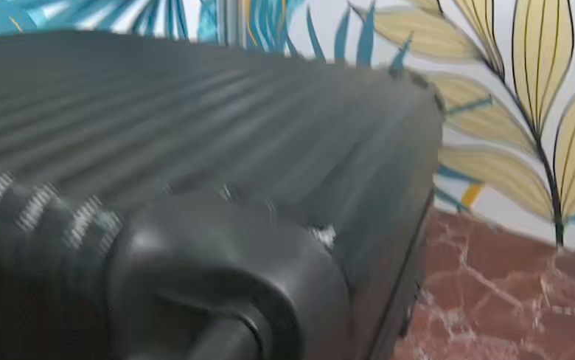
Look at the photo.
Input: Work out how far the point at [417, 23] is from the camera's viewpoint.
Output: That's 72.8 cm.
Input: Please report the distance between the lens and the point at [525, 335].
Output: Around 47.2 cm.
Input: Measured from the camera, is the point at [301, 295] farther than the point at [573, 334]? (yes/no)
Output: no
